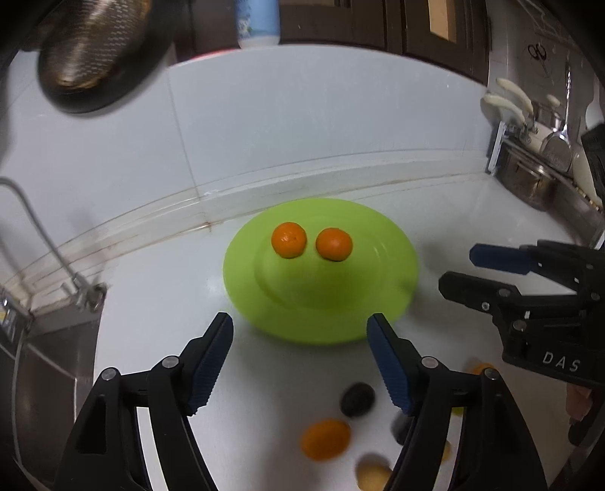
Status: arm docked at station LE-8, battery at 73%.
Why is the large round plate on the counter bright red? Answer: The plate is not red; it is lime green.
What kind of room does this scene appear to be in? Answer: A kitchen
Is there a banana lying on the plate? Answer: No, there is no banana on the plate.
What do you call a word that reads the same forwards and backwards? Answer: A palindrome
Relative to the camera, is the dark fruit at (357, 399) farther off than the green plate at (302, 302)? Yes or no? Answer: No
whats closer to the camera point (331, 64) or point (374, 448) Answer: point (374, 448)
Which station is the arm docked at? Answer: LE-8
